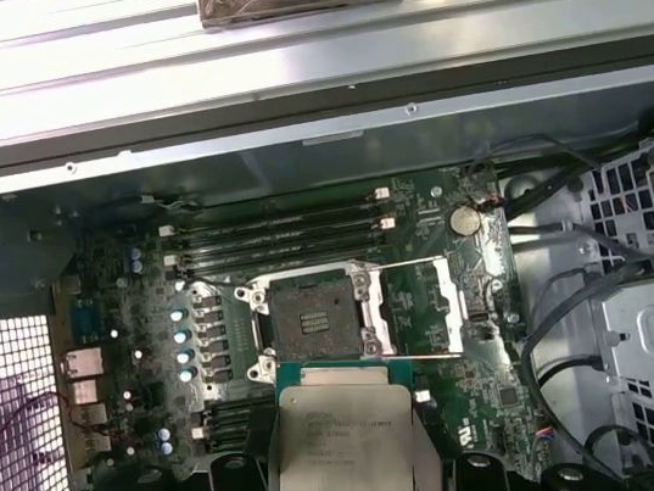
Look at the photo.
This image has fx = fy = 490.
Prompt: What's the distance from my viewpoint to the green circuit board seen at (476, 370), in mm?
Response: 331 millimeters

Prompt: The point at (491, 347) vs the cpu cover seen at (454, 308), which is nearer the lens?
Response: the cpu cover seen at (454, 308)

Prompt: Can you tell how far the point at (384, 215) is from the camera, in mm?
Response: 328 millimeters

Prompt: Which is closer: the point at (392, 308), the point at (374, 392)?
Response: the point at (374, 392)

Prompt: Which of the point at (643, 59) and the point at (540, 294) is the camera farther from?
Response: the point at (540, 294)

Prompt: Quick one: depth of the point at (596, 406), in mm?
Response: 343 millimeters

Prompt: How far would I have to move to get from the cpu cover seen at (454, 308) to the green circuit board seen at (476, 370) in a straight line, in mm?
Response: 70 millimeters

